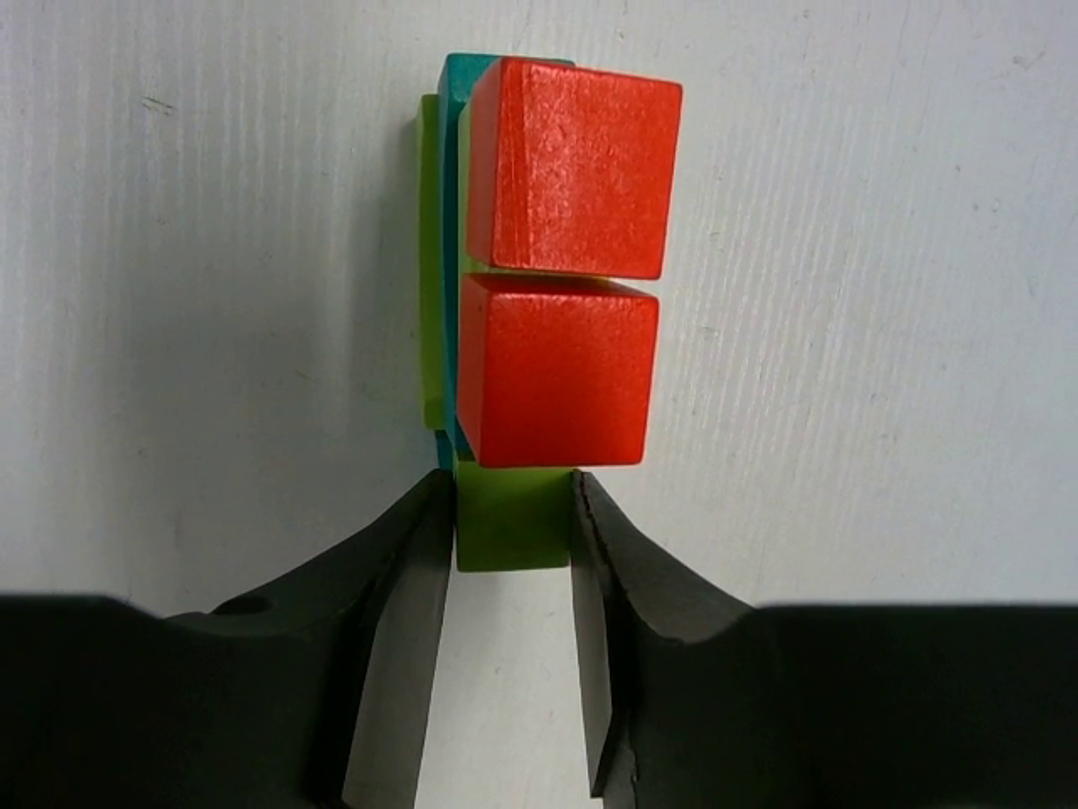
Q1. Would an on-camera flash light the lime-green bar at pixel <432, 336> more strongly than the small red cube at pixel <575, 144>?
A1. No

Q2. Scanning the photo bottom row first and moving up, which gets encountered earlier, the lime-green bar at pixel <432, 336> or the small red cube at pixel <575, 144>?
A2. The lime-green bar

